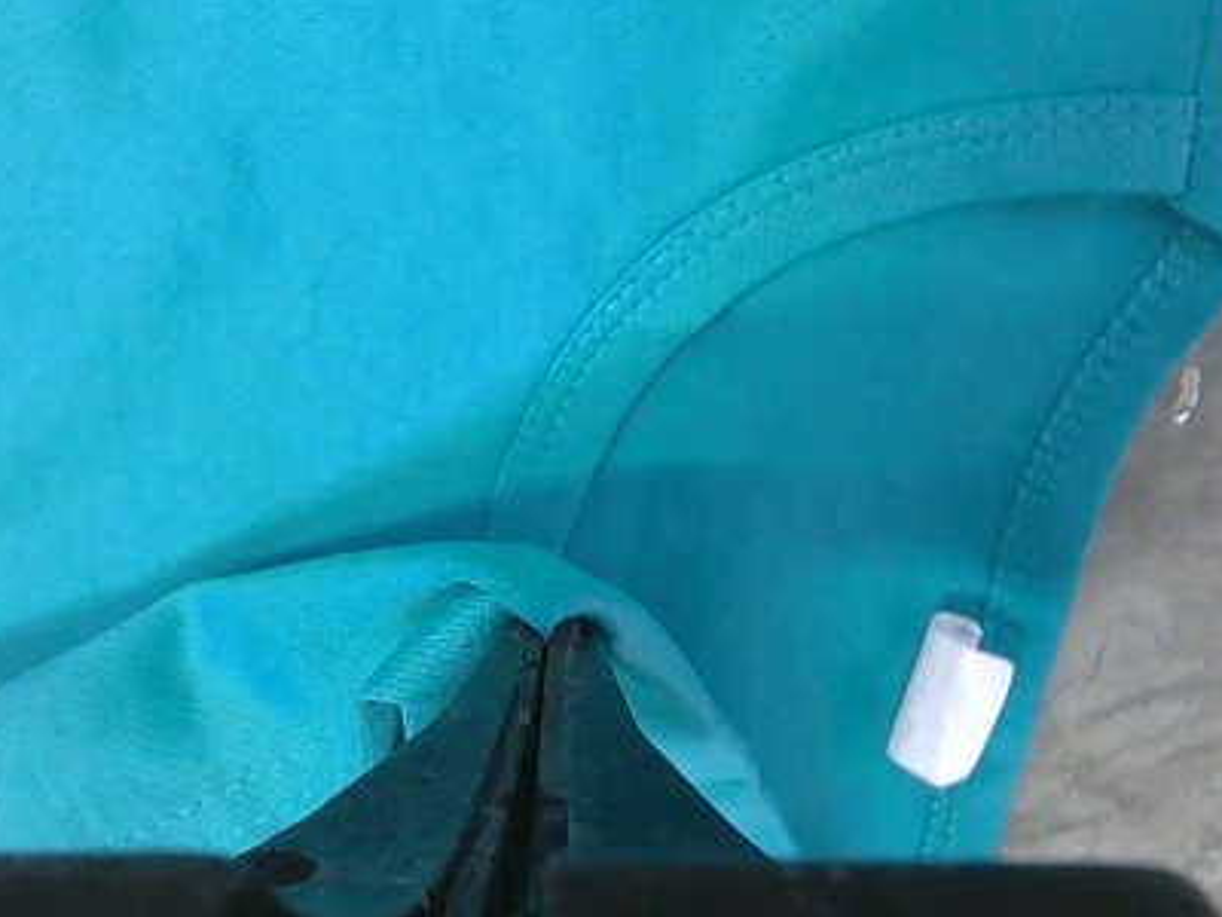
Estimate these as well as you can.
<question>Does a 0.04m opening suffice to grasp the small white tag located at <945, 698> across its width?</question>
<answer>yes</answer>
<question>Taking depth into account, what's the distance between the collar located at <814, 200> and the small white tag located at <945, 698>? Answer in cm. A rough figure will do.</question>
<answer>approx. 8cm</answer>
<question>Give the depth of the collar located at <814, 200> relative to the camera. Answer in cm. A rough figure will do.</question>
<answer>approx. 18cm</answer>
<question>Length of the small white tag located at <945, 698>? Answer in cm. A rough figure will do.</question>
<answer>approx. 3cm</answer>
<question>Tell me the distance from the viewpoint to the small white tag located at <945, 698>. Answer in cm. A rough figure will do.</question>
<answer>approx. 19cm</answer>
